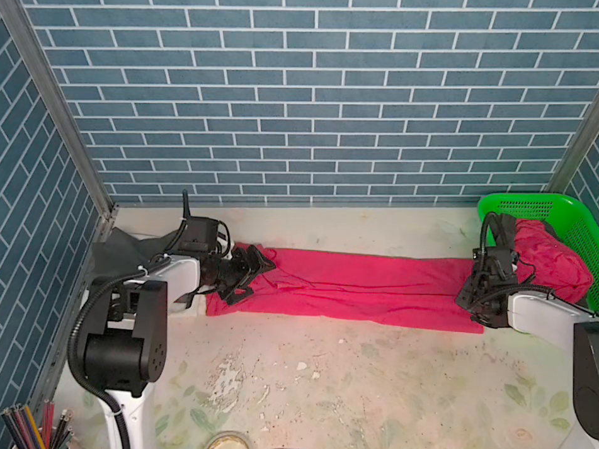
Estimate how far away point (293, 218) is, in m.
1.22
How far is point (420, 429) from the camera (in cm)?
86.8
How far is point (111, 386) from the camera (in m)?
0.59
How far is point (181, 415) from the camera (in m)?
0.88
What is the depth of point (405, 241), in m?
1.17
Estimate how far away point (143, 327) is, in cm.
56.7
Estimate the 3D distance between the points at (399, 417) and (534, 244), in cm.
49.9
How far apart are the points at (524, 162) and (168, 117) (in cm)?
88.0
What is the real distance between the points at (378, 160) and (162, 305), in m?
0.74
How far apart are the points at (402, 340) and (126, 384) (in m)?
0.60
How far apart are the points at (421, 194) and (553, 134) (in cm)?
34.0
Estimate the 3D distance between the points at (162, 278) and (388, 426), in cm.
50.9
